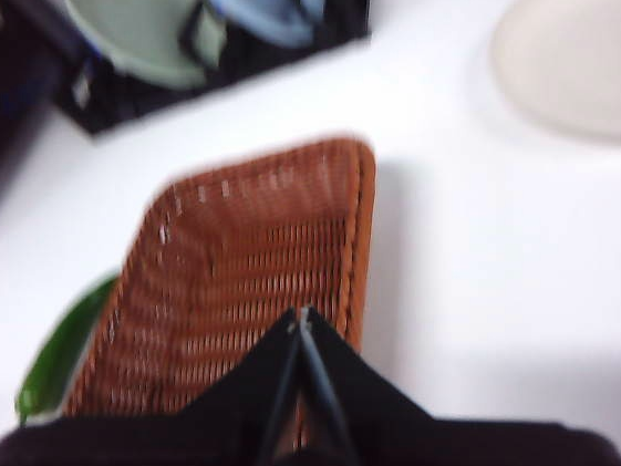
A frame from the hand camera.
TCP to the glossy green cucumber, side/vertical/depth components? Roughly is fine. Spell it out.
nineteen centimetres to the left / eighteen centimetres down / nineteen centimetres forward
If I wanted my jaws lined up with the brown wicker basket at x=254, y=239, how far would I slide sideways? Roughly is fine. Spell it out.
four centimetres to the left
What distance along the pointing axis separates the jaws from the brown wicker basket? Roughly is fine. Spell it out.
twenty-eight centimetres
